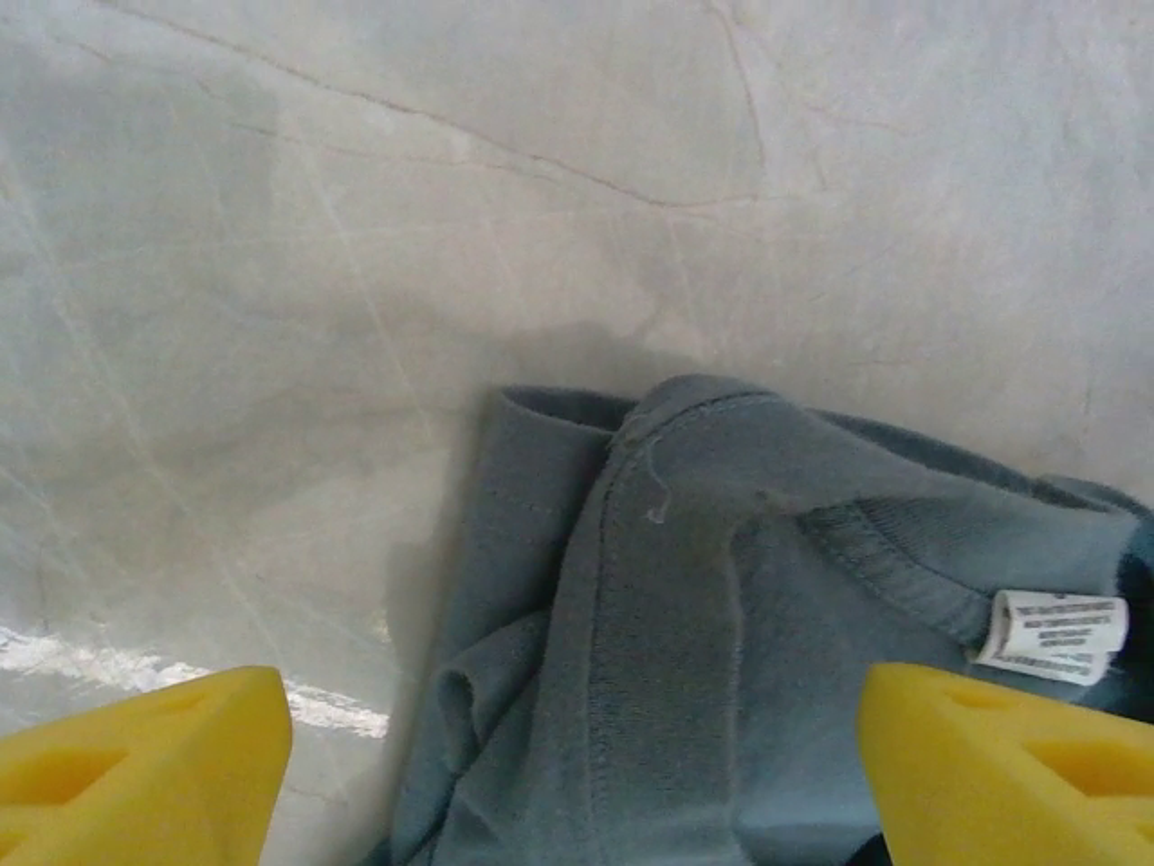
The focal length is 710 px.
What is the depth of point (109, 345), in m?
0.09
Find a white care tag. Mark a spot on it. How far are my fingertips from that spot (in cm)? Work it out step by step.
Where the fingertips would meet: pixel (572, 703), depth: about 9.3 cm
White care tag: pixel (1055, 635), depth: about 13.0 cm
Forward = object depth - fingertip depth = 13.0 - 9.3 = 3.7 cm
Right of the fingertips: about 9.0 cm
Down from the fingertips: about 0.2 cm
Straight-line distance = sqrt(forward^2 + right^2 + down^2) = sqrt(3.7^2 + 9.0^2 + 0.2^2) = 9.7 cm
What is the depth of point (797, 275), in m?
0.15
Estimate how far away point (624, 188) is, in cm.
12.2
